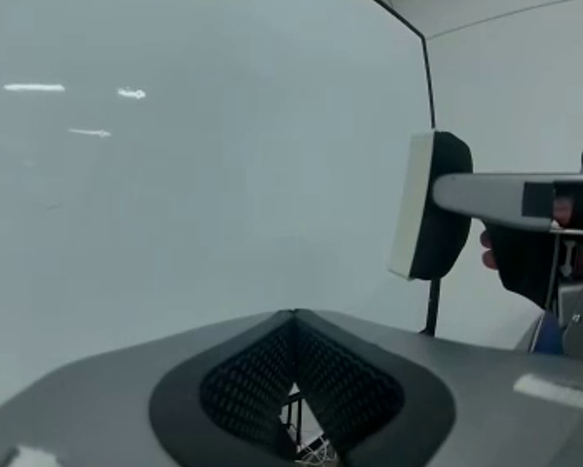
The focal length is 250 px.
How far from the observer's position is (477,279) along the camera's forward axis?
3.310 ft

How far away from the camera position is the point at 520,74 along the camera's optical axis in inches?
30.12

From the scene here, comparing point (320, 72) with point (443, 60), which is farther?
point (443, 60)

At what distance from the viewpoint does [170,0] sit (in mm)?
235

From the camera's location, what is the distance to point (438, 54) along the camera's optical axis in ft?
3.298

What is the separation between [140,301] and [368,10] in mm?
730

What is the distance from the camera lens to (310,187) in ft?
1.296

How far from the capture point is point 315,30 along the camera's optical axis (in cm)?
36.8

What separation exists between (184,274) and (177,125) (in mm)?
185

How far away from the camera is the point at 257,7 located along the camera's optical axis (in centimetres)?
30.3

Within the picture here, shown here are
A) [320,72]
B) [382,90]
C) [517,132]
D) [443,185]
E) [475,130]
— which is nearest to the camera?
[443,185]

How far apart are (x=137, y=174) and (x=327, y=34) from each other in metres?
0.417

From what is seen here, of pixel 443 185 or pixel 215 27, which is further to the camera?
pixel 215 27

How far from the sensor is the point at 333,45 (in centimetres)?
39.4

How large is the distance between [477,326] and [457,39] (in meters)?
1.454

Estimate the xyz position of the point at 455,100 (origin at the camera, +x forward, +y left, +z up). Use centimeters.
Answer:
(100.5, -82.9, 63.8)

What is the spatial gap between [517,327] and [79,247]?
1.471 metres

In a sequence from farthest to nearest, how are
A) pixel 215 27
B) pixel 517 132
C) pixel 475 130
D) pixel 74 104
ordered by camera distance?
pixel 475 130, pixel 517 132, pixel 215 27, pixel 74 104

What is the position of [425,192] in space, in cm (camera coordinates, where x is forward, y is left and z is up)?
(15.1, -8.8, 2.5)

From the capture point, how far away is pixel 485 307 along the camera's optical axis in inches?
39.07

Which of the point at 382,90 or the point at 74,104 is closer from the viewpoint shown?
the point at 74,104

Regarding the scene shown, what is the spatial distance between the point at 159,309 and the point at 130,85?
0.895ft

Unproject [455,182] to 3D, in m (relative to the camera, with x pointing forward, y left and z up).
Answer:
(0.133, -0.100, 0.028)
